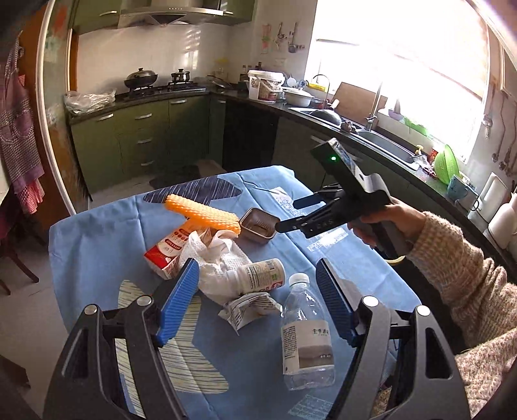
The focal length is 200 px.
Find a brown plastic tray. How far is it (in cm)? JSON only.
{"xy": [258, 225], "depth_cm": 40.6}
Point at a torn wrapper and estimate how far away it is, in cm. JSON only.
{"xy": [249, 310], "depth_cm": 24.4}
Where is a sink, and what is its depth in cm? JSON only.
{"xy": [388, 145], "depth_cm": 97.0}
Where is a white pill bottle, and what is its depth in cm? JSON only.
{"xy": [258, 273], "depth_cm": 27.3}
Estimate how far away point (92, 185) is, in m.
1.305
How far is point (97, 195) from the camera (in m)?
1.390
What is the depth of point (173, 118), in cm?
148.6
